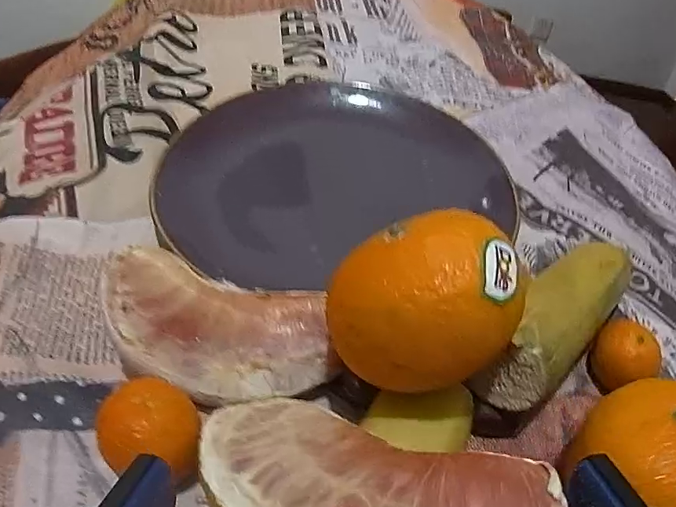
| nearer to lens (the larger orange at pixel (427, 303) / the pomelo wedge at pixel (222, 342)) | larger orange |
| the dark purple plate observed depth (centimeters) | 25.8 |
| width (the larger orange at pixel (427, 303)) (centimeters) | 5.8 |
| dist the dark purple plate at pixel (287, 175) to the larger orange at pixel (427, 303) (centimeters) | 16.7 |
